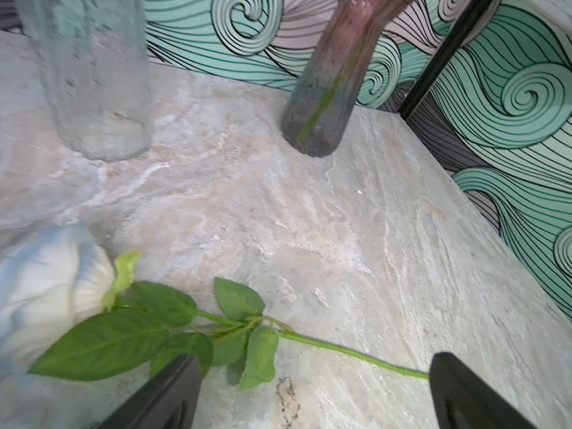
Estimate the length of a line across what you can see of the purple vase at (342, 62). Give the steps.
Physical span: about 7.2 cm
Opposite edges: (315, 48), (364, 74)
Span in the image = sqrt((364 - 315)^2 + (74 - 48)^2) = 55 px
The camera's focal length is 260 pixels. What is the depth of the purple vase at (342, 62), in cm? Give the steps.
Distance from the camera = focal length * physical span / span in the image = 260 * 7.2 / 55 = 34.0 cm
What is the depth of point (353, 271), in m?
0.31
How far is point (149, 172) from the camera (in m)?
0.27
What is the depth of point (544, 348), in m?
0.38
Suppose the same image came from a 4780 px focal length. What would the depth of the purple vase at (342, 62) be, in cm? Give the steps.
Distance from the camera = focal length * physical span / span in the image = 4780 * 7.2 / 55 = 625.7 cm
